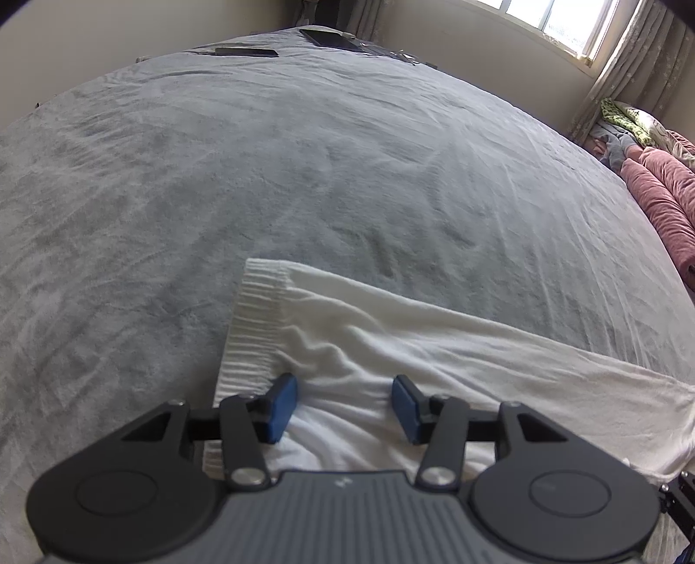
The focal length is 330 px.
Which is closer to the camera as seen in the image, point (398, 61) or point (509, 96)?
point (398, 61)

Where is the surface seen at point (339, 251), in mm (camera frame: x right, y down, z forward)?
(-2, -39, 232)

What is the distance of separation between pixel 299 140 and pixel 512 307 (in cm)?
27.6

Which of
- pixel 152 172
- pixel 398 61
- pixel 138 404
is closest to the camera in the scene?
pixel 138 404

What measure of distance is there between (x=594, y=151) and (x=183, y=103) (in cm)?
205.5

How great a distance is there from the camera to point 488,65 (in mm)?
1551

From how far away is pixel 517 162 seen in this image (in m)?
0.49

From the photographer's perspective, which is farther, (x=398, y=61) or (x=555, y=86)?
(x=555, y=86)

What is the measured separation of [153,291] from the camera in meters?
0.18

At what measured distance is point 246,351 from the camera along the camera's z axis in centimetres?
15.1

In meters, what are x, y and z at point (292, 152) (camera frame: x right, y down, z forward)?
(-0.051, -0.156, 0.304)

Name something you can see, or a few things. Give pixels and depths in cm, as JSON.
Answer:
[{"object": "grey bed", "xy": [303, 182], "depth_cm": 27.5}, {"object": "soft white knit garment", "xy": [391, 347], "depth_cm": 16.9}, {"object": "ribbed cuff", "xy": [254, 329], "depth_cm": 15.5}]

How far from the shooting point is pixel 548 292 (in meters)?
0.27

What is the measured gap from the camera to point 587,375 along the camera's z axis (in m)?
0.21

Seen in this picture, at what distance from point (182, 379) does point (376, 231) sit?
0.18 metres

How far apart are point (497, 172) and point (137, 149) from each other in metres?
0.47

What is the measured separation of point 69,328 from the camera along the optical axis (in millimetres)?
146

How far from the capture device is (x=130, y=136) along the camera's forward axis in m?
0.28
